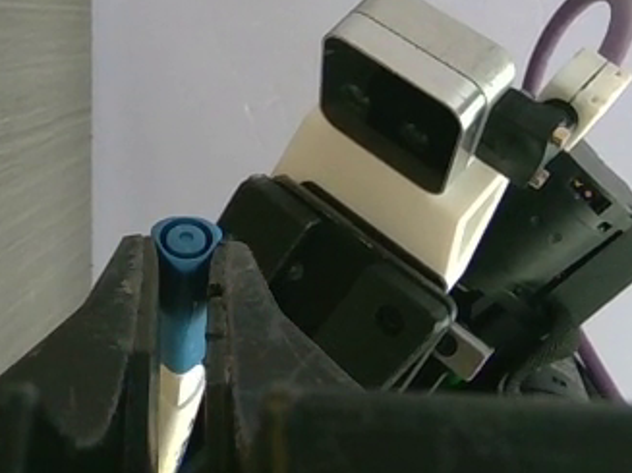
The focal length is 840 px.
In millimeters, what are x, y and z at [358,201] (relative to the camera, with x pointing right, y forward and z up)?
(11, 234, 10)

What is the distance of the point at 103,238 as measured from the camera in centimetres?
73.2

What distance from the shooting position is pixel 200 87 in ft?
2.31

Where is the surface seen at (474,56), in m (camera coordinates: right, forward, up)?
(0.037, 0.203, 0.043)

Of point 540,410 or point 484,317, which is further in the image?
point 484,317

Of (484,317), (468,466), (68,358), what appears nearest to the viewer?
(468,466)

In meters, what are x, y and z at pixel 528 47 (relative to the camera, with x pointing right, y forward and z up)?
(0.169, 0.694, 0.154)

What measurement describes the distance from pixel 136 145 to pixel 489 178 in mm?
538

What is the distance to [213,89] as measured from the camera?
0.70 metres

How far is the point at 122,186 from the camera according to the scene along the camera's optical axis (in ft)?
2.37

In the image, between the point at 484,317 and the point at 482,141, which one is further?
the point at 484,317

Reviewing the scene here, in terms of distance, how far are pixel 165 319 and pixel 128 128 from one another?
636 mm

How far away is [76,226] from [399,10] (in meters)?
0.50

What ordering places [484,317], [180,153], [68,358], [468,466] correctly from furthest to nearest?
[180,153]
[484,317]
[68,358]
[468,466]

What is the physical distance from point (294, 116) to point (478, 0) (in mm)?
175

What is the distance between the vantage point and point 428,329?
208 millimetres

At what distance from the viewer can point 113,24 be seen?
0.69 m

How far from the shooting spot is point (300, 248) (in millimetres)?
220

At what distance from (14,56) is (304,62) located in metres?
0.27

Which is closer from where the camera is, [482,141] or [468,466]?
[468,466]

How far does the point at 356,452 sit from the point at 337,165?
20.3 centimetres

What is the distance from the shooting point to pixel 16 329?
537 mm

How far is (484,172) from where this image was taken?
0.22 meters
